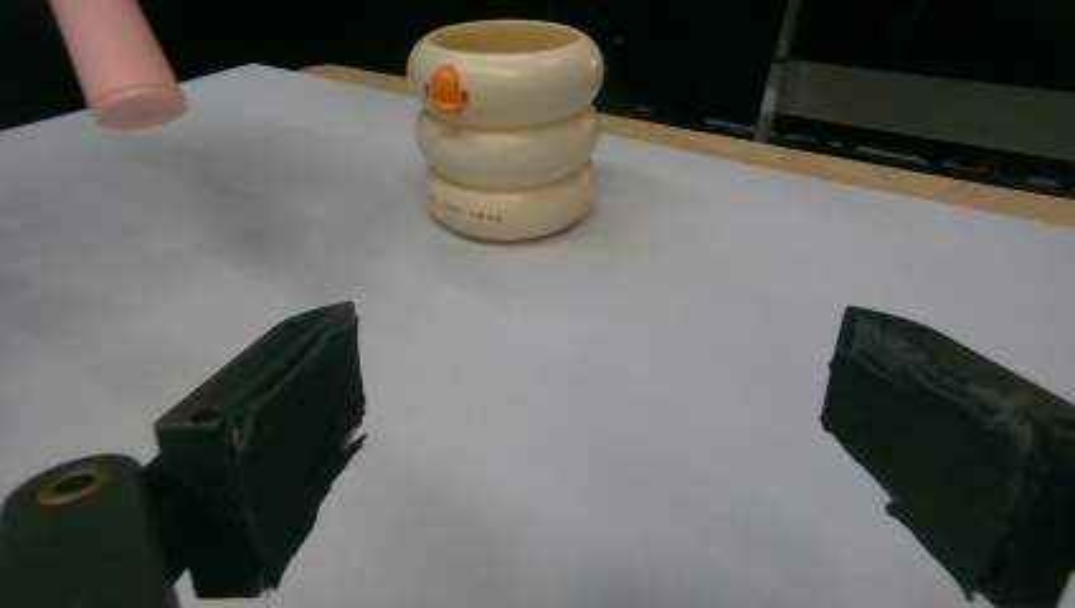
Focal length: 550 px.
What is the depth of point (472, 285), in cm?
27.8
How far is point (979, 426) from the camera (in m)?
0.064
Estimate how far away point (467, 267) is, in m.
0.291
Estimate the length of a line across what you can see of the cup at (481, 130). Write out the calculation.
Physical size ≈ 9.7 cm
Endpoints: (417, 130), (599, 130)
Size in pixels = 599 - 417 = 182 px
